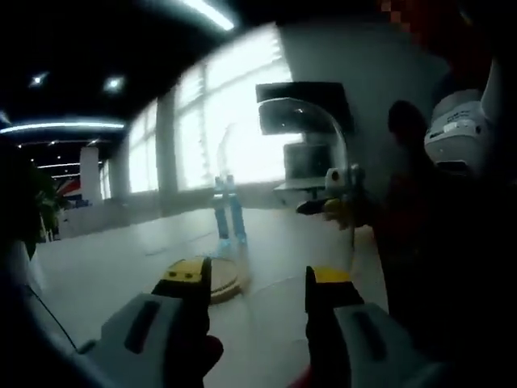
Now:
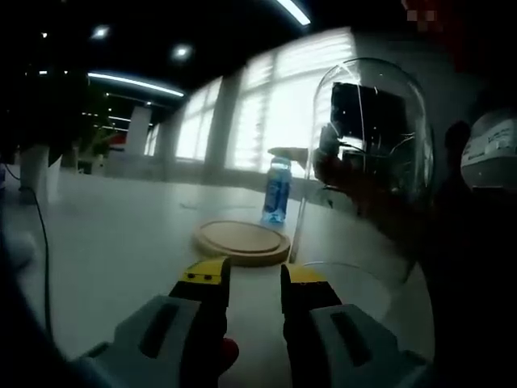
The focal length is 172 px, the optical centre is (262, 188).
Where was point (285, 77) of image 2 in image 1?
[217, 86]
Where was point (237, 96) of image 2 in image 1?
[174, 116]
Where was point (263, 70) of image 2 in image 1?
[195, 84]
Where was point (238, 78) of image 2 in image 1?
[172, 97]
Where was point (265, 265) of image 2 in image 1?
[230, 298]
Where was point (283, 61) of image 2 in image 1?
[212, 70]
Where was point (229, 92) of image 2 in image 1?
[166, 113]
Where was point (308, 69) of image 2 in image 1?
[238, 73]
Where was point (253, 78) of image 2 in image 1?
[186, 94]
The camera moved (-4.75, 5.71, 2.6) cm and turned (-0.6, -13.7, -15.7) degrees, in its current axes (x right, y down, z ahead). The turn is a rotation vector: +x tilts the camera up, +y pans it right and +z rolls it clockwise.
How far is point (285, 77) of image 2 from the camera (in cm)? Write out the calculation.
In image 1: (217, 86)
Lens distortion: too large to triangulate
Depth ≈ 170.9 cm
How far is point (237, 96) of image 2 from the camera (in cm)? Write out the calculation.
In image 1: (174, 116)
Lens distortion: too large to triangulate
Depth ≈ 228.3 cm
